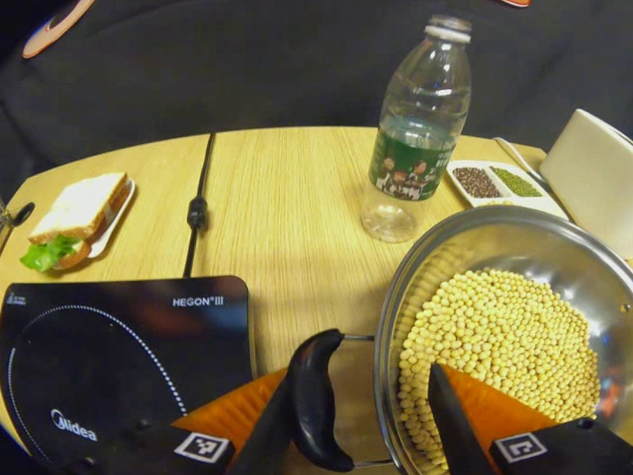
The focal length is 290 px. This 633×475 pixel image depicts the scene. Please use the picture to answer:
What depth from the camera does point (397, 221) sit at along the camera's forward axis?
0.226 metres

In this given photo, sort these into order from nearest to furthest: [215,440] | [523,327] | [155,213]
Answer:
[215,440] → [523,327] → [155,213]

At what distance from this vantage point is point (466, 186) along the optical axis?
1.035ft

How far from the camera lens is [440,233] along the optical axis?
16.4cm

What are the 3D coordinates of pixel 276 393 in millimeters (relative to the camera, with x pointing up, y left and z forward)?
(-76, 20, 107)

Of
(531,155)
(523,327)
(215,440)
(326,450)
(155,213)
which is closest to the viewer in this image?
(215,440)

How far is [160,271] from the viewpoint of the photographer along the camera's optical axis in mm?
228

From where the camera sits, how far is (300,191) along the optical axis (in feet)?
0.982

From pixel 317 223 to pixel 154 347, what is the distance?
0.600 ft

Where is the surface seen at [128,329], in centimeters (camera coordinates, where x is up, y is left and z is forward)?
(-6.4, 12.5, 15.0)

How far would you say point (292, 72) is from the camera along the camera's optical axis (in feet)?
1.215

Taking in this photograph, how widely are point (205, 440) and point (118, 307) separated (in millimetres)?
140

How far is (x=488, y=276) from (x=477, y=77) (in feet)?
1.277

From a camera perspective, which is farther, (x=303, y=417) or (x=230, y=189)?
(x=230, y=189)

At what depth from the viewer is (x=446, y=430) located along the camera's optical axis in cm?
8.5

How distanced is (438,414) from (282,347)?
113mm

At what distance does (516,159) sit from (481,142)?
76 millimetres

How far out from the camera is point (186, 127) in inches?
17.06

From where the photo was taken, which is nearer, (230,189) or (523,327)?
(523,327)

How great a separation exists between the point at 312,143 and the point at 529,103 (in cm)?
41.0

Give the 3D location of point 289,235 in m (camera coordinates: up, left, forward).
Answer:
(0.002, 0.024, 0.253)

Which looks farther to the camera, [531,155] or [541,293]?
[531,155]

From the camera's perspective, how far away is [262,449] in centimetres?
7.2
